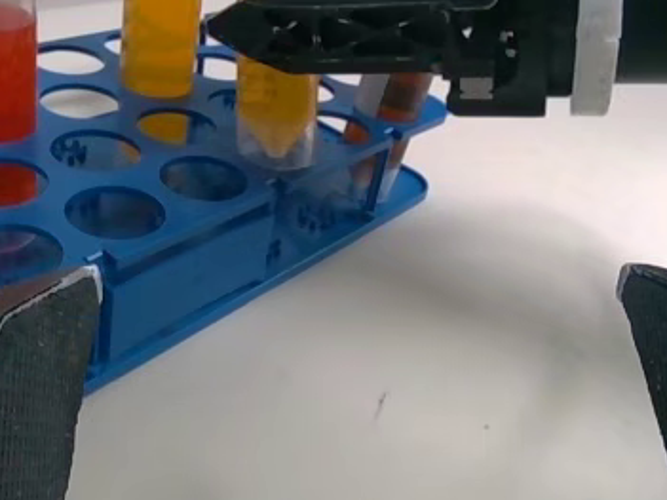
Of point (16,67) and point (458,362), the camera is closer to point (16,67).
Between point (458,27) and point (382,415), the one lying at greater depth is point (382,415).
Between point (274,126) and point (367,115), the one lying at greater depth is point (367,115).
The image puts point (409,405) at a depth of 23 centimeters.
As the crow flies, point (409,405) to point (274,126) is 10 centimeters.
